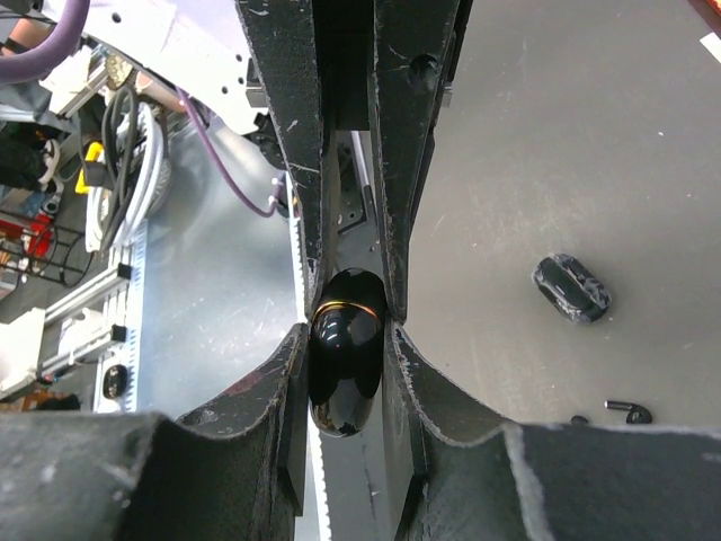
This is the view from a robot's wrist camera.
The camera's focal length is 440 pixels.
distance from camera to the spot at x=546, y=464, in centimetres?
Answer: 3.2 cm, roughly.
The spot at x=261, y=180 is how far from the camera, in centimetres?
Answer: I'd say 66.9 cm.
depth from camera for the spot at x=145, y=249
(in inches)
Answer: 31.5 in or so.
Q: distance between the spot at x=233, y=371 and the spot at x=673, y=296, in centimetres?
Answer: Roughly 49.0 cm in a straight line.
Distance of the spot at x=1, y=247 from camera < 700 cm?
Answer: yes
